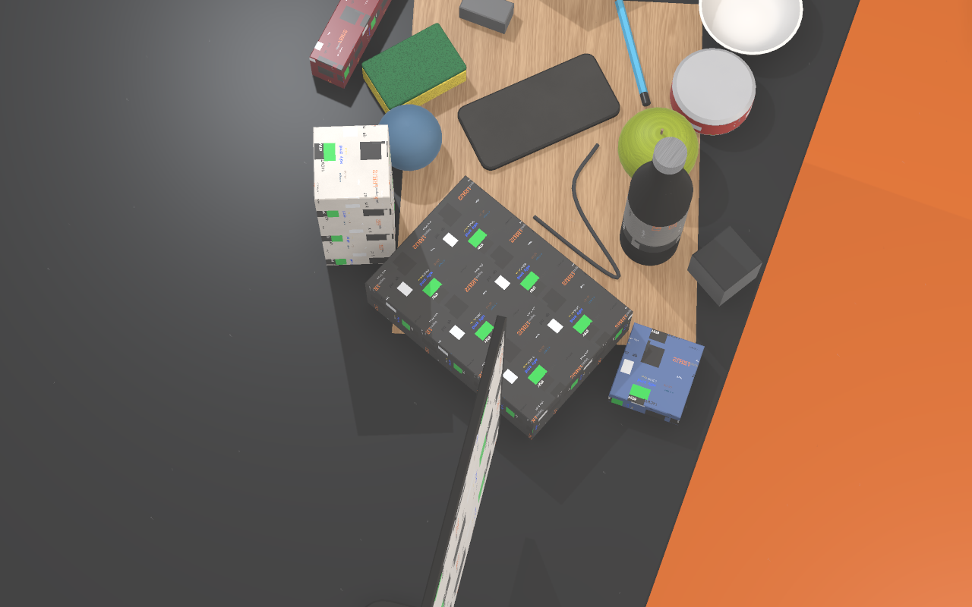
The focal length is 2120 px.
The Euclidean distance from the spot at pixel x=448, y=441 to the cube seen at x=724, y=265 measures 1.0 ft.
The estimated distance from the spot at pixel x=429, y=263 to the sponge seen at x=414, y=70 is 0.7 ft.
The sponge seen at x=414, y=70 appears at a camera distance of 7.1 ft.
The actual distance between the spot at pixel x=729, y=275 and the box seen at x=486, y=280 is close to 0.8 ft.
The straight-line distance between the spot at pixel x=245, y=15 and the spot at pixel x=807, y=159 is 3.6 ft.
The distance from the camera to the cube seen at x=724, y=265 is 6.8 ft.
The box seen at x=486, y=280 is at a depth of 6.7 ft.
